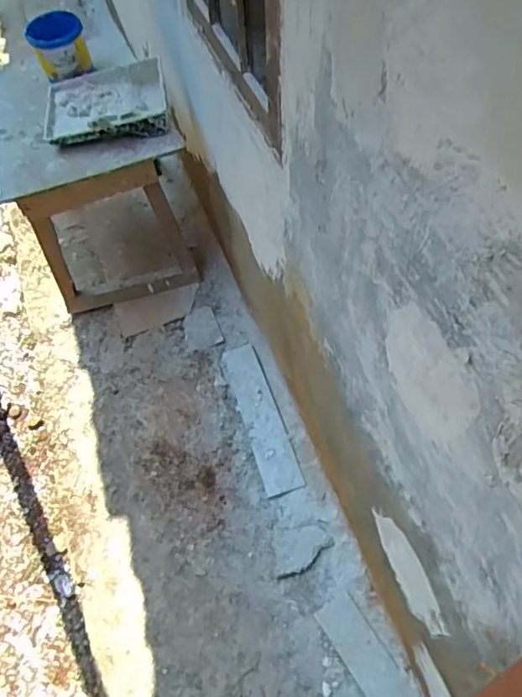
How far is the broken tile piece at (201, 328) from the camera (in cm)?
184.4
